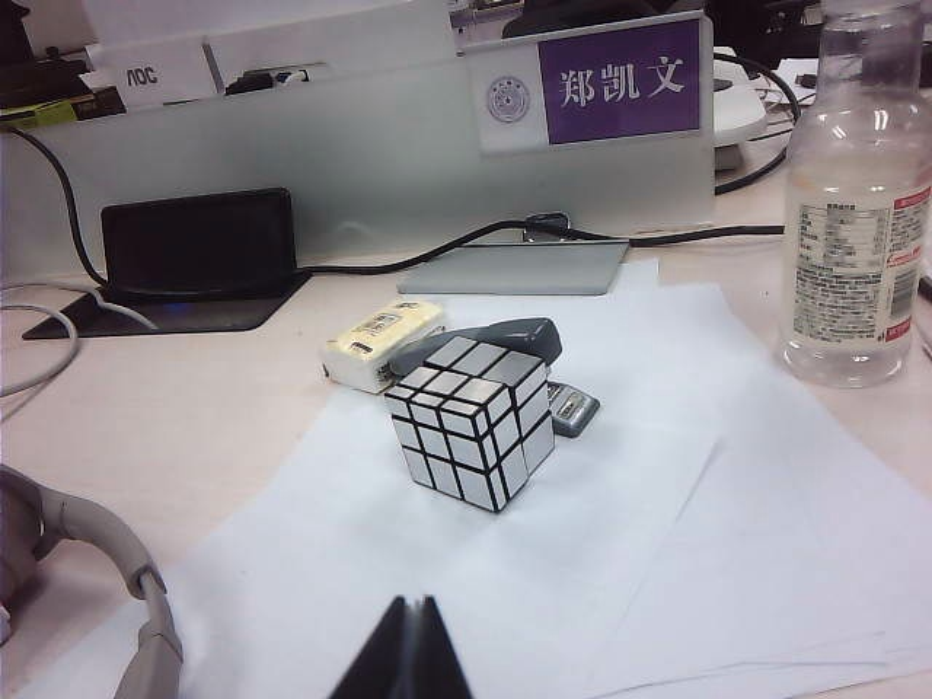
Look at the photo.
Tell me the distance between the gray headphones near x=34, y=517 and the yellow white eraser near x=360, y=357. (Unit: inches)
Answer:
7.3
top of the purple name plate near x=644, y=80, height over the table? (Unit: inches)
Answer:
6.1
